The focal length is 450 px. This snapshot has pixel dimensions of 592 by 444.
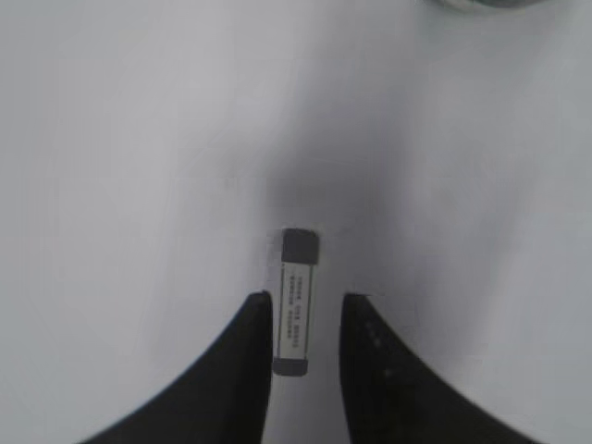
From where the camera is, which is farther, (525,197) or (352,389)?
(525,197)

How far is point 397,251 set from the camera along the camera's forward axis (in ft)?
0.654

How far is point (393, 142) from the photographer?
0.188 meters

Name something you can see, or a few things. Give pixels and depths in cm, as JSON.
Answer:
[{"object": "grey-ended white eraser", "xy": [296, 300], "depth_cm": 20.5}]

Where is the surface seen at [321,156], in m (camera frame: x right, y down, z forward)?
(0.010, -0.020, 0.189)

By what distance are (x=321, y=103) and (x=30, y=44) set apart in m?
0.115

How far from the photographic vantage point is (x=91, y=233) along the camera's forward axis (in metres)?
0.196

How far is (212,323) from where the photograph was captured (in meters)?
0.207

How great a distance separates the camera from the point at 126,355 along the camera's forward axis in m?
0.211

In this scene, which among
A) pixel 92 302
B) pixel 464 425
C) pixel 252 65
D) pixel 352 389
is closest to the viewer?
pixel 464 425

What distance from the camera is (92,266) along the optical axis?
200 millimetres

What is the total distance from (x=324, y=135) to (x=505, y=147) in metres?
0.075

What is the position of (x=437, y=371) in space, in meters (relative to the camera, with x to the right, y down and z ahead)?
(0.066, 0.078, 0.215)

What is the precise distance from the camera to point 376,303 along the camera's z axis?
20.6 centimetres

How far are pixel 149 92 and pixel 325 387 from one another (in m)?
0.154

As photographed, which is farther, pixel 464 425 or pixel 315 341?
pixel 315 341

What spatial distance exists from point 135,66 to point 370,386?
0.151m

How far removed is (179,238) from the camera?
19.7 cm
